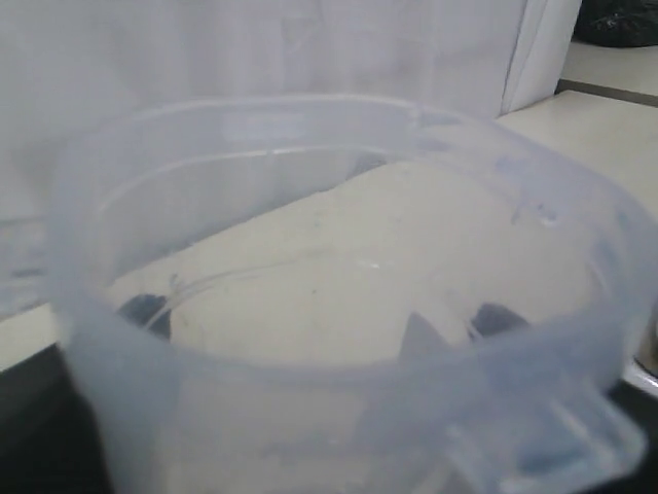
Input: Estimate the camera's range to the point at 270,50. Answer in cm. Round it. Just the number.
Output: 46
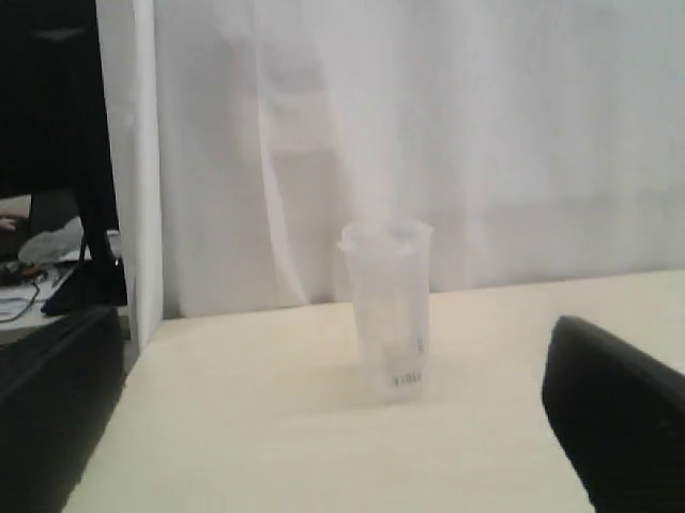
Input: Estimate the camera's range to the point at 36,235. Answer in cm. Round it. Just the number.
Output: 107
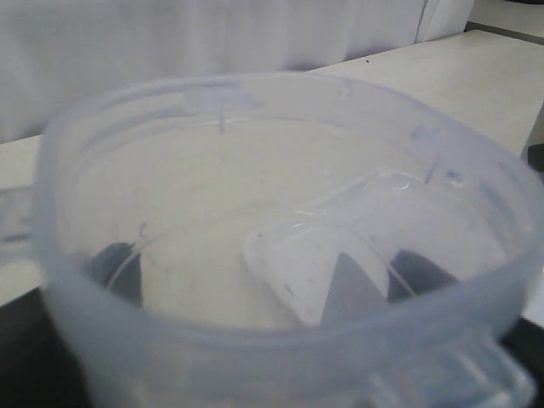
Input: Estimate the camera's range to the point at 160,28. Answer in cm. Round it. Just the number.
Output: 46
